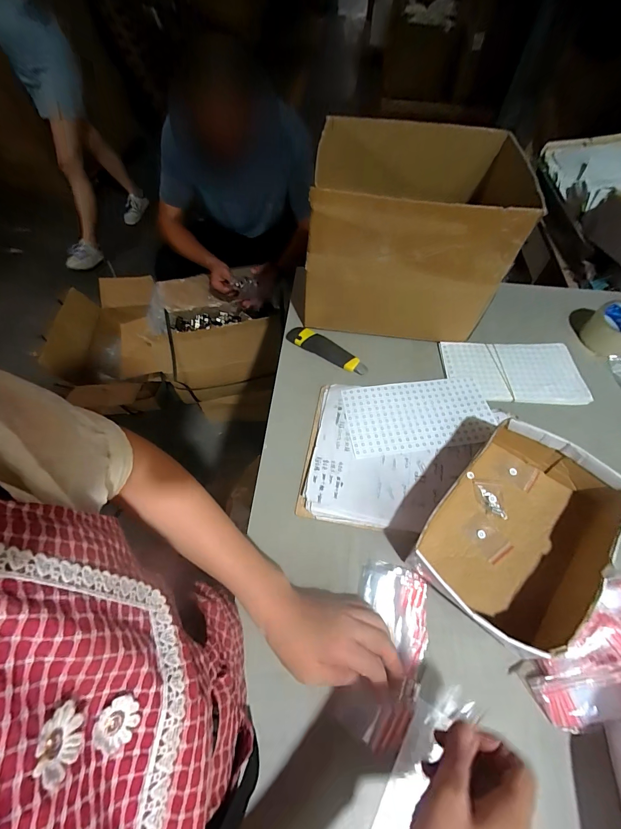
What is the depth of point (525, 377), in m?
0.567
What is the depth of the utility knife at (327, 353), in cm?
58.7
